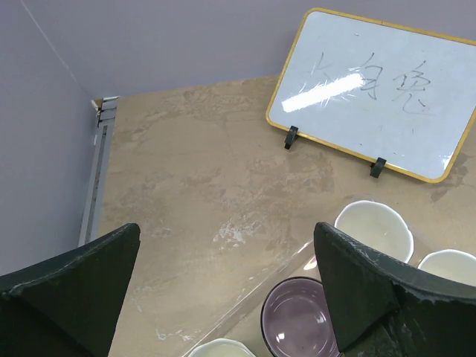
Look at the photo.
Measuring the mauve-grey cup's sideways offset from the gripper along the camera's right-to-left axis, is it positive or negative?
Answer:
negative
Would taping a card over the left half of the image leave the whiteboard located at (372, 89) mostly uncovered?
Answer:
yes
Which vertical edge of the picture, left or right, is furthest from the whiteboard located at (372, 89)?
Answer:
left
